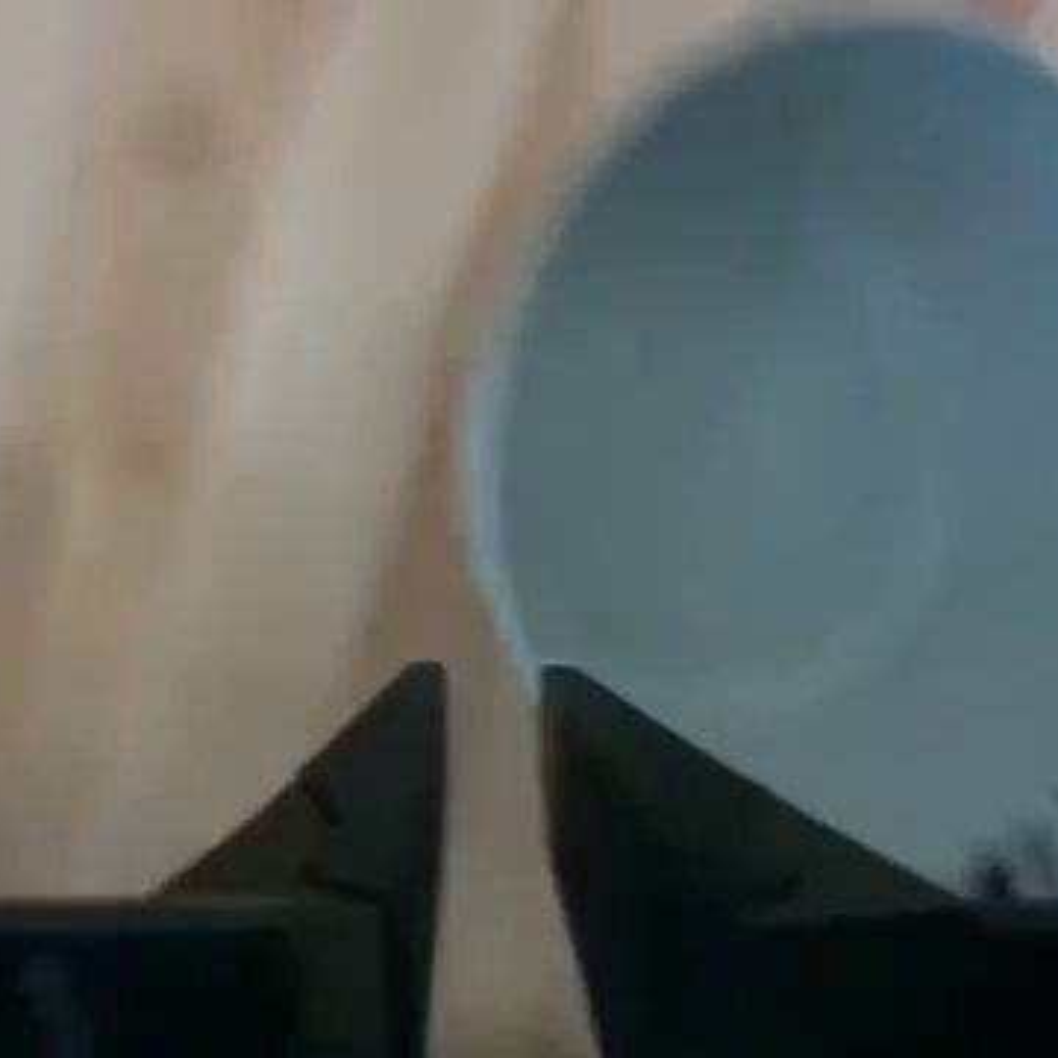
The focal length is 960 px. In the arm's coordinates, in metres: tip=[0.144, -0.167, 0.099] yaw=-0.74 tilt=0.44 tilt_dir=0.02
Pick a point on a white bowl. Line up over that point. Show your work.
White bowl: pixel (847, 395)
Spot straight below the gripper: (292, 596)
Error right in the picture ≈ 0.147 m
Error up in the picture ≈ 0.049 m
Picture right, in the arm's axes = (cos(yaw), sin(yaw)) = (cos(-0.74), sin(-0.74)) = (0.738, -0.674)
Picture up, in the arm's axes = (-sin(yaw), cos(yaw)) = (0.674, 0.738)
Move = error right × picture right + error up × picture up = 0.147 × (0.738, -0.674) + 0.049 × (0.674, 0.738) = (0.142, -0.063) m
Goal = tip + move = (0.144, -0.167) + (0.142, -0.063) = (0.286, -0.230) m
Length of the move = √(0.142² + (-0.063)²) = 0.155 m
Lined up before the move (within 0.02 m)? 0.155 ≥ 0.02, so no
